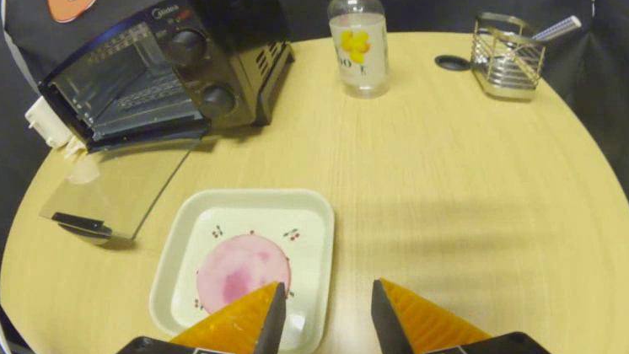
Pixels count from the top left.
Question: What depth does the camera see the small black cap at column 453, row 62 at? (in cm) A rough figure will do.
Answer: 32 centimetres

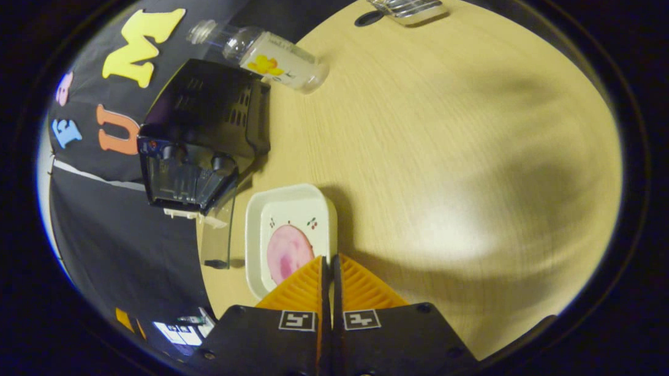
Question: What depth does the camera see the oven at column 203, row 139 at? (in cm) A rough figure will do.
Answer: 19 centimetres

